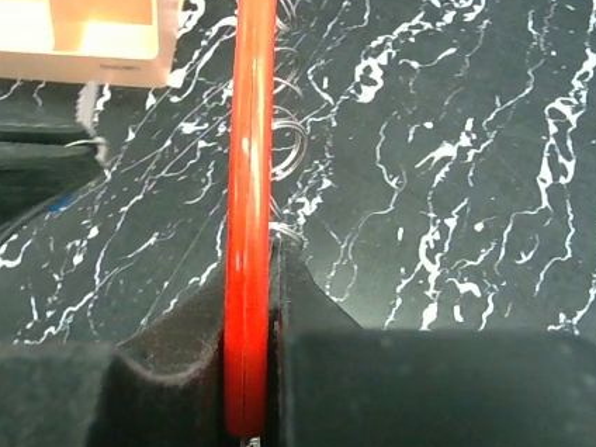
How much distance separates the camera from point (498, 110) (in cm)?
44.6

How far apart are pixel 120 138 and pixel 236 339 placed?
39.0 cm

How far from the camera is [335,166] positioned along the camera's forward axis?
1.411 ft

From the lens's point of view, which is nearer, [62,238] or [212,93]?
[62,238]

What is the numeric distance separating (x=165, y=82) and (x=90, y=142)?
304 mm

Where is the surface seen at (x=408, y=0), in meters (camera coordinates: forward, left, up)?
(0.481, -0.098, 0.199)

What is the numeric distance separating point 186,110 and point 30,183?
1.006 feet

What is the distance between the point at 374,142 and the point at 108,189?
210 mm

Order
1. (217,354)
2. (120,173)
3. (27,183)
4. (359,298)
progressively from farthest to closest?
1. (120,173)
2. (359,298)
3. (27,183)
4. (217,354)

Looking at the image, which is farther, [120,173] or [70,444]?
[120,173]

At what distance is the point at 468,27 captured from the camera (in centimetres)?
47.2

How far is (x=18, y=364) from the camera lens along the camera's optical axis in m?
0.04

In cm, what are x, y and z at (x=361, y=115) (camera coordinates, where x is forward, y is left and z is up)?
(44.4, -5.2, 8.7)

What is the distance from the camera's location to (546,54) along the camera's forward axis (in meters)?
0.46

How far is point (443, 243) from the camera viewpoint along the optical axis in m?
0.41

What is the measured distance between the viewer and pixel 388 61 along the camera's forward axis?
1.510ft

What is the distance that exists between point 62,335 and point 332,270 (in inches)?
7.68

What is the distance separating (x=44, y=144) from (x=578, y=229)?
0.39m

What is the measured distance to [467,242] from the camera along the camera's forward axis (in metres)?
0.41

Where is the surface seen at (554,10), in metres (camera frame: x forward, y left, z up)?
(0.478, -0.227, 0.189)

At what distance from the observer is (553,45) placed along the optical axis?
0.47 metres

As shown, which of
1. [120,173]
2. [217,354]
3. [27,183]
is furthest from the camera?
[120,173]
